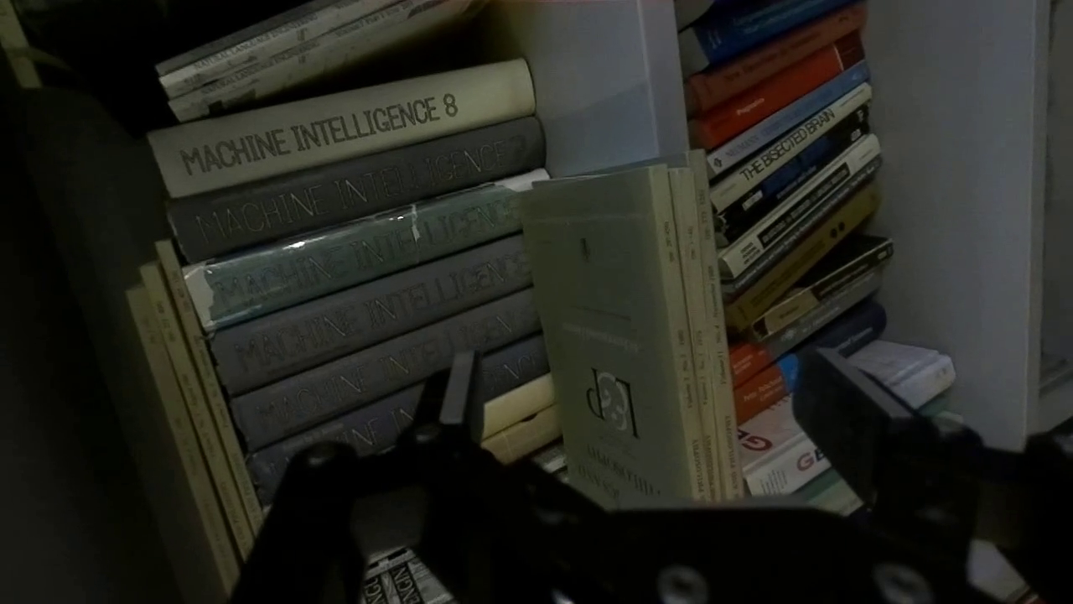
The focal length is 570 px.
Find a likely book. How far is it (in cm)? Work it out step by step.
Position in the image: (277, 345)
Endpoints: (217, 365), (527, 264)
Apparent span = sqrt((527 - 217)^2 + (365 - 264)^2) = 326 px
Physical span: about 21.9 cm
Depth = focal length * physical span / apparent span = 570 * 21.9 / 326 = 38.3 cm
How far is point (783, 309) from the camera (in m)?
0.561
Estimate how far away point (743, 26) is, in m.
0.503
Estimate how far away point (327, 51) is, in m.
0.353
